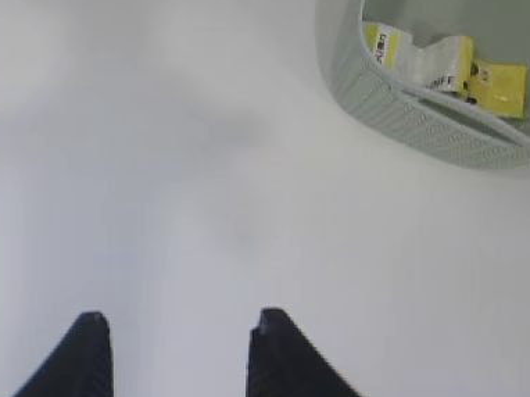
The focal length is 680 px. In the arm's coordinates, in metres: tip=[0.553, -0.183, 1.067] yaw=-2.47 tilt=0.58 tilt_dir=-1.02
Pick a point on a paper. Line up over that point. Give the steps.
Paper: at (439, 68)
Going straight down, the gripper lands at: (132, 302)
Gap right in the image ≈ 0.196 m
Gap up in the image ≈ 0.145 m
Image right, in the arm's axes = (cos(yaw), sin(yaw)) = (cos(-2.47), sin(-2.47)) = (-0.783, -0.622)
Image up, in the arm's axes = (-sin(yaw), cos(yaw)) = (0.622, -0.783)
Move = gap right × image right + gap up × image up = 0.196 × (-0.783, -0.622) + 0.145 × (0.622, -0.783) = (-0.063, -0.235) m
Goal = tip + move = (0.553, -0.183) + (-0.063, -0.235) = (0.490, -0.418) m
Distance to move = √((-0.063)² + (-0.235)²) = 0.243 m
Already lined up (within 0.02 m)? 0.243 ≥ 0.02, so no
